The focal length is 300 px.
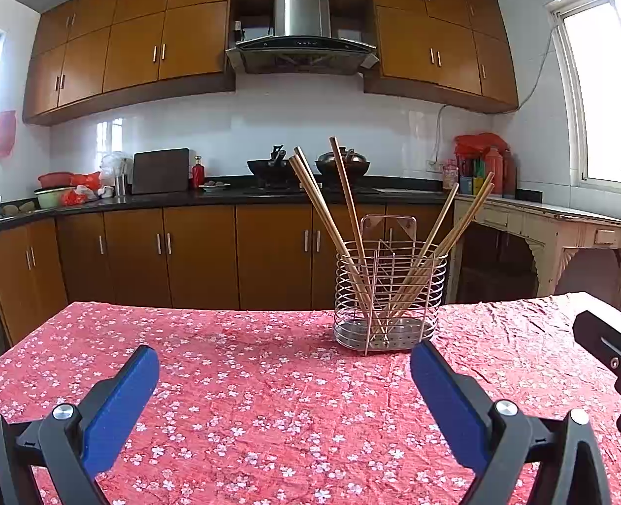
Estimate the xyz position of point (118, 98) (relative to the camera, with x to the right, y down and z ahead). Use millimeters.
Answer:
(-1242, -1033, 1522)

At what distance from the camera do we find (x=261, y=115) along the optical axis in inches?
73.20

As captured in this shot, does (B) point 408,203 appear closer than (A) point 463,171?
Yes

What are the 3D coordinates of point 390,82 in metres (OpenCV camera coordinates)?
(0.511, -1.045, 1.625)

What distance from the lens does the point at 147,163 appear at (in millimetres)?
1780

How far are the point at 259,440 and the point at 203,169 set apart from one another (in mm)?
1875

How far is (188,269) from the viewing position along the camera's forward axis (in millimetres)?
1471

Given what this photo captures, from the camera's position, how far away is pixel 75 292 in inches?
56.57

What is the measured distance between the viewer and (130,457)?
177 millimetres

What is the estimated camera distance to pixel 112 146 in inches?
70.19

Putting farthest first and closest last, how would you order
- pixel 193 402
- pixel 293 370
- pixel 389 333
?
1. pixel 389 333
2. pixel 293 370
3. pixel 193 402

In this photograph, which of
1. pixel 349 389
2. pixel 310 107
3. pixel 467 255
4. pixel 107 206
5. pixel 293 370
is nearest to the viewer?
pixel 349 389

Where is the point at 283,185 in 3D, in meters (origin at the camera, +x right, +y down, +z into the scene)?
(-0.148, -0.377, 1.666)

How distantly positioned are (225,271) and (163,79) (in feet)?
3.868

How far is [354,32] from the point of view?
1.769m

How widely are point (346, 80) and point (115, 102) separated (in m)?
1.614

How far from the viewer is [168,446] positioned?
0.202 m

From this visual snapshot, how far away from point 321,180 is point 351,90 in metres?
0.746

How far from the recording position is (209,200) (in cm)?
140.6

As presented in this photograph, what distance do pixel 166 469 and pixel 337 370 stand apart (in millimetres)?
219

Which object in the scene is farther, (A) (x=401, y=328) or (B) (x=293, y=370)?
(A) (x=401, y=328)

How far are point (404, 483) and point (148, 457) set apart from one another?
0.209 meters

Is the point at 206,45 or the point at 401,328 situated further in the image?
the point at 206,45
